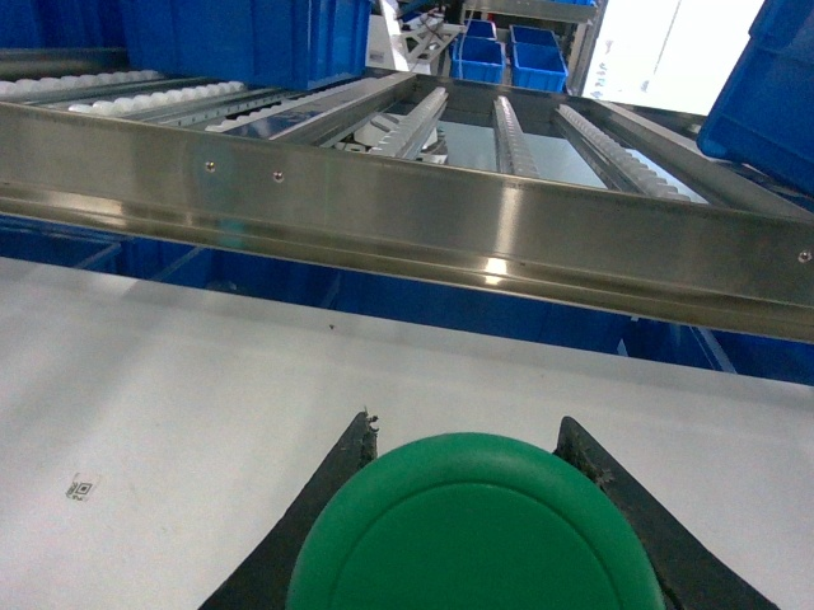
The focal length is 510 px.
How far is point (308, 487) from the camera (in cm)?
7.1
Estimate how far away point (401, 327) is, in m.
0.50
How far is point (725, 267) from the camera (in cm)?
39.6
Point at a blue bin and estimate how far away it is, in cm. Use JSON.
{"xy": [281, 43], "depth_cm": 82.0}
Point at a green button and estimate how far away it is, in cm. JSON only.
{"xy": [459, 521], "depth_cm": 6.2}
